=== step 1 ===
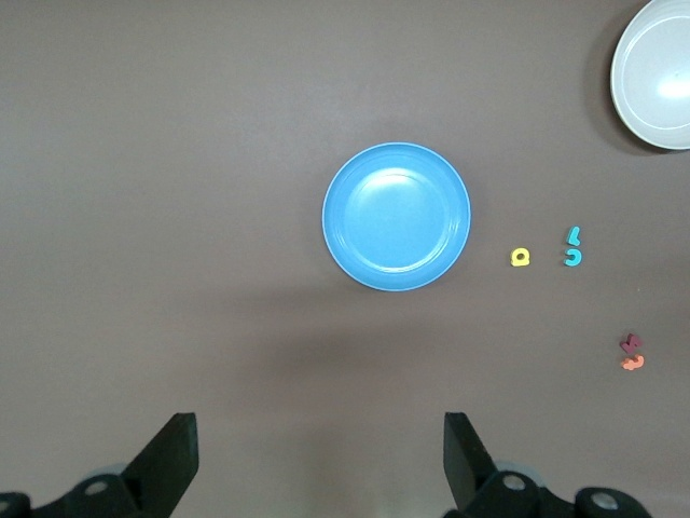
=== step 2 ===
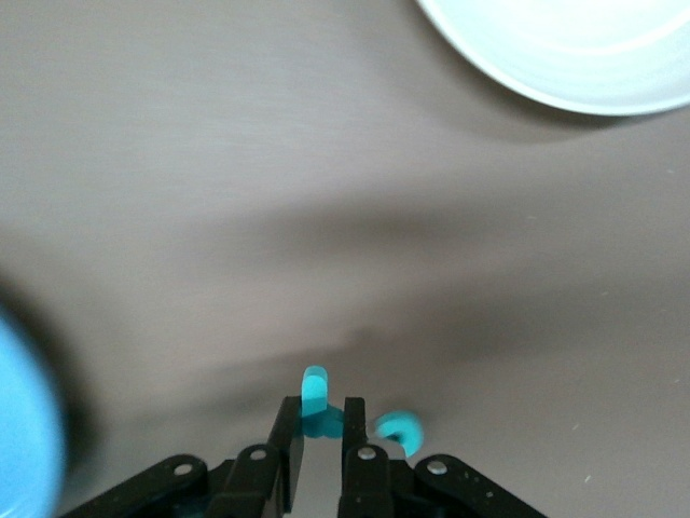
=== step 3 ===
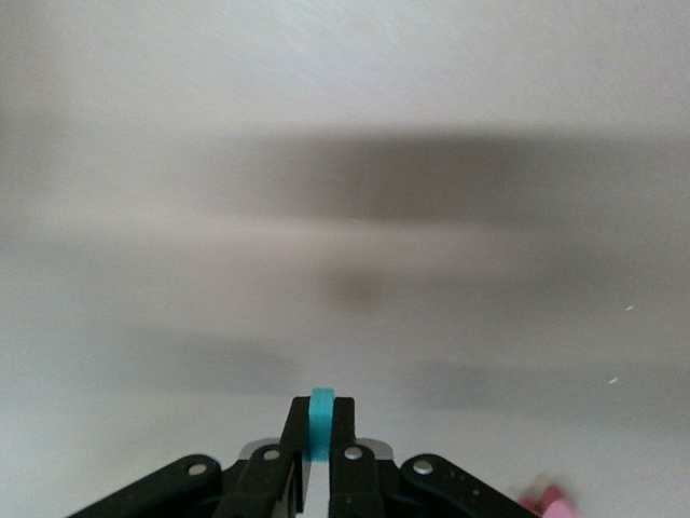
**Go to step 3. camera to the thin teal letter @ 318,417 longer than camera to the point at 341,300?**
Nope.

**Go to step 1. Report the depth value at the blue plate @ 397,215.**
The camera is 0.570 metres from the blue plate @ 397,215.

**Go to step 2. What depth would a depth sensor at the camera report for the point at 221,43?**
That's 0.183 metres.

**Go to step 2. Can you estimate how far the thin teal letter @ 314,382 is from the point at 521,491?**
Straight line: 0.160 metres.

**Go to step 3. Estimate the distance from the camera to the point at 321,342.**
Roughly 0.181 metres from the viewpoint.

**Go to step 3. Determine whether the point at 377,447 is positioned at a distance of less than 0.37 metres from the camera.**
Yep.

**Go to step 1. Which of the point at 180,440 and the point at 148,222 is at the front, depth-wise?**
It looks like the point at 180,440 is nearer.

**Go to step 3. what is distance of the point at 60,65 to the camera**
Depth: 0.144 metres.

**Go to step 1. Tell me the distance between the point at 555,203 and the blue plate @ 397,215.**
I get 0.223 metres.

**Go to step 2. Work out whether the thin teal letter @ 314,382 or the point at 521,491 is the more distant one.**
The point at 521,491 is the farther one.

